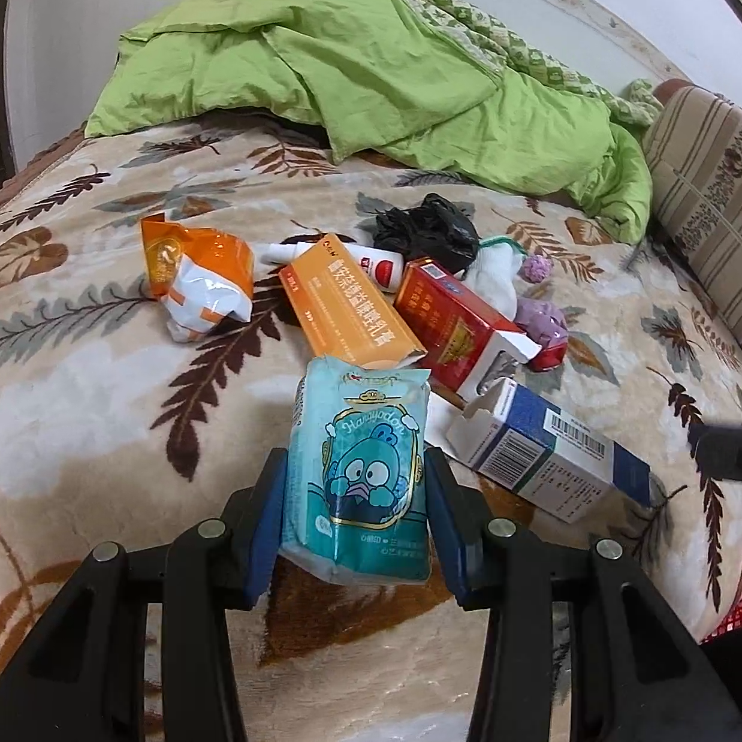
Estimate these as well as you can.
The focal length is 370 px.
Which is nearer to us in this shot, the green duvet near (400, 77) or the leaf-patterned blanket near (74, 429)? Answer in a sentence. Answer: Comparing the green duvet near (400, 77) with the leaf-patterned blanket near (74, 429), the nearer to the camera is the leaf-patterned blanket.
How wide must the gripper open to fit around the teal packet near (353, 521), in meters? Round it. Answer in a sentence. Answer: Edge to edge, the teal packet near (353, 521) spans 0.04 m.
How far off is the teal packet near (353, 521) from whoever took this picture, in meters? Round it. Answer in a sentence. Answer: Relative to the camera, the teal packet near (353, 521) sits at a depth of 0.10 m.
